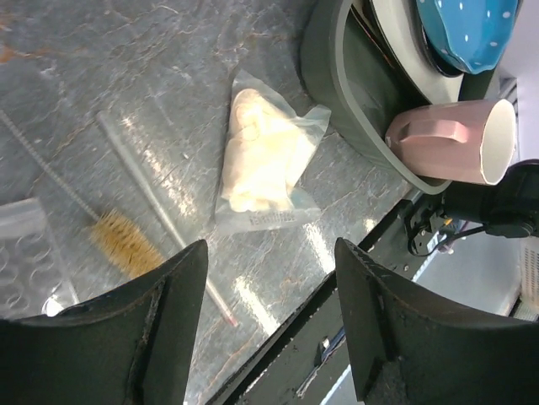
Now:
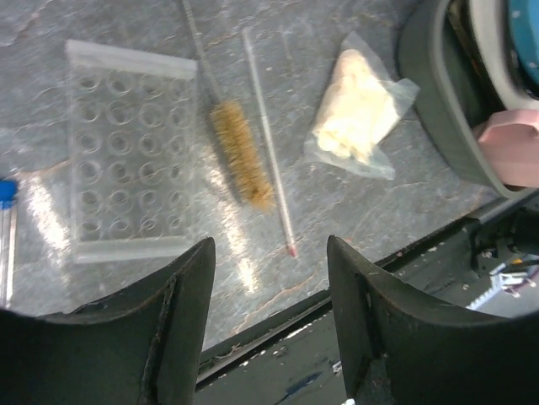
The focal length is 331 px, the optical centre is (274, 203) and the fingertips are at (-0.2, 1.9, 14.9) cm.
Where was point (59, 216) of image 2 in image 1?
out of view
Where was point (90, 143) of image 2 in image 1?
out of view
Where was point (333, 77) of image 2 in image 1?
[230, 128]
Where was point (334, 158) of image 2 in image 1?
[253, 218]
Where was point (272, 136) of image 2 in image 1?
[175, 220]
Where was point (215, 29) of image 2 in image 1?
[60, 127]
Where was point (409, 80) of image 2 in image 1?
[319, 107]
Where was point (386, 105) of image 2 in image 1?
[299, 141]
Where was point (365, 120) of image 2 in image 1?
[278, 169]
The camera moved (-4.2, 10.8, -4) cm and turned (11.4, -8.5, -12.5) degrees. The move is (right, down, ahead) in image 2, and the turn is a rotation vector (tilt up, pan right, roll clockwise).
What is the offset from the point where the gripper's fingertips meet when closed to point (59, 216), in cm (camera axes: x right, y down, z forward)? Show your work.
Match in image 1: out of view, so can't triangulate
Estimated depth ≈ 22.4 cm
Right of the camera ≈ -14.7 cm
Down from the camera ≈ 0.9 cm
From the fingertips = (right, down, depth) - fingertips = (-14.7, 0.9, 22.4) - (-0.2, 1.9, 14.9) = (-14.5, -1.0, 7.5) cm
Between the fingers? no
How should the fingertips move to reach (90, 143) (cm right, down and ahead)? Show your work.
Match in image 1: out of view, so can't triangulate
Estimated depth ≈ 22.7 cm
Right of the camera = (x - centre x) · depth / focal length = (90 - 274) · 22.7 / 331 = -12.6 cm
Down from the camera = (y - centre y) · depth / focal length = (143 - 203) · 22.7 / 331 = -4.1 cm
From the fingertips = (right, down, depth) - fingertips = (-12.6, -4.1, 22.7) - (-0.2, 1.9, 14.9) = (-12.4, -6.0, 7.8) cm
Between the fingers? no
